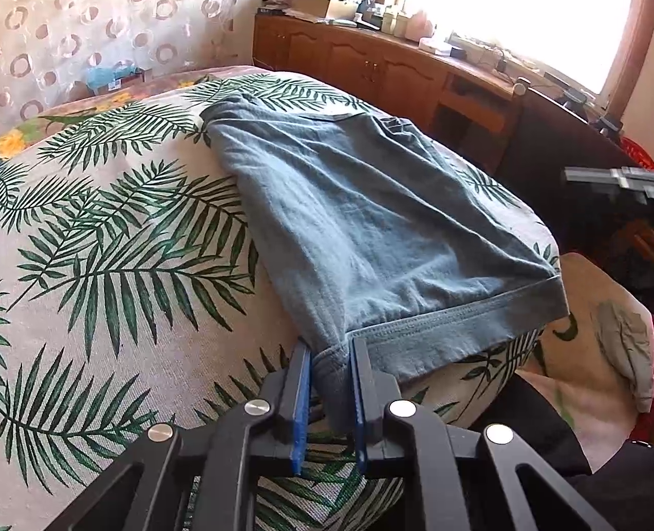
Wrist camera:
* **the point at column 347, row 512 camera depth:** 0.103 meters
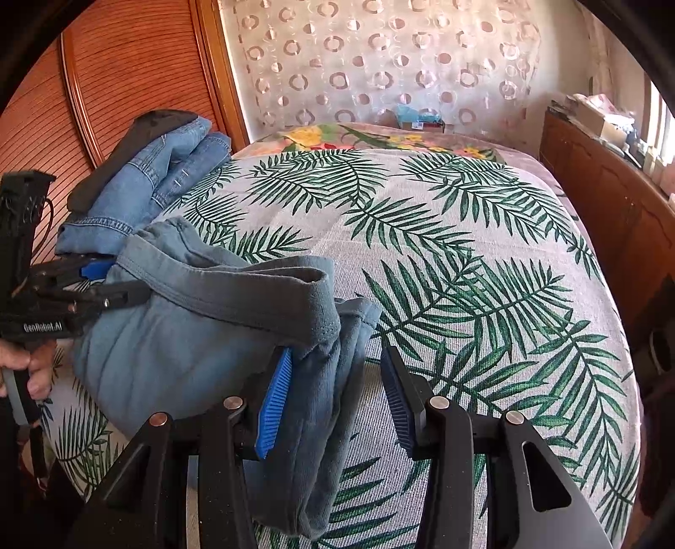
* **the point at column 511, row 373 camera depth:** 0.112 meters
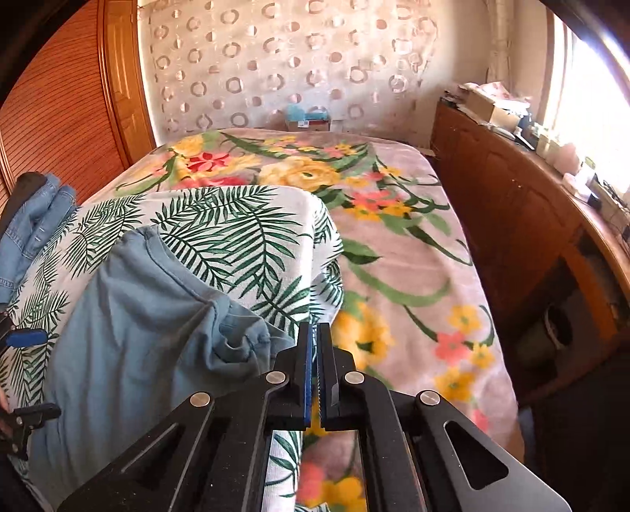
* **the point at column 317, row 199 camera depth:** 0.280 meters
